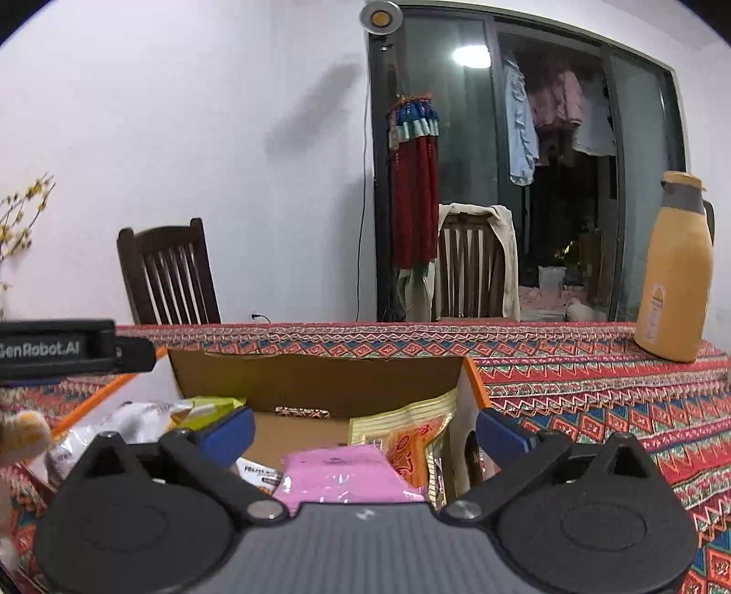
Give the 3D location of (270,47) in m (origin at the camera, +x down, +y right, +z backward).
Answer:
(-1.649, -0.560, -1.411)

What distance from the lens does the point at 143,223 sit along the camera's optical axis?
2.614 ft

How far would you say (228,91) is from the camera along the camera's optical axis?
113.8 cm

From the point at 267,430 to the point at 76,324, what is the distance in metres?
0.248

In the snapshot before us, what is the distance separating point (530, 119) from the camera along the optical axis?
1971 millimetres

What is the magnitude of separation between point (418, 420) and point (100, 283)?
828 mm

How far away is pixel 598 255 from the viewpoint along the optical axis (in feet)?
9.852

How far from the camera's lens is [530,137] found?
6.569 ft

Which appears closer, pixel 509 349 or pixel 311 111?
pixel 509 349

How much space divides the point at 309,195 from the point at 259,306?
653 mm

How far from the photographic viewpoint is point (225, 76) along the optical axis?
3.541 ft

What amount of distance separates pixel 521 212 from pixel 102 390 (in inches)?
134.50

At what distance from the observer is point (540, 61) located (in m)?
1.804

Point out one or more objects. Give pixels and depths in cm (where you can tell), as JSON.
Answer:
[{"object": "pink packet", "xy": [340, 475]}, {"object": "orange-and-yellow bag", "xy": [411, 433], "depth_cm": 22.9}]

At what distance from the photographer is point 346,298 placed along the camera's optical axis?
1918 mm

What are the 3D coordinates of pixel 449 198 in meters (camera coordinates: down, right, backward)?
(-0.762, 0.482, -1.841)

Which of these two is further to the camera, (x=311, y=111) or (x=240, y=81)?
(x=311, y=111)

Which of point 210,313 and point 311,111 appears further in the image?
point 311,111
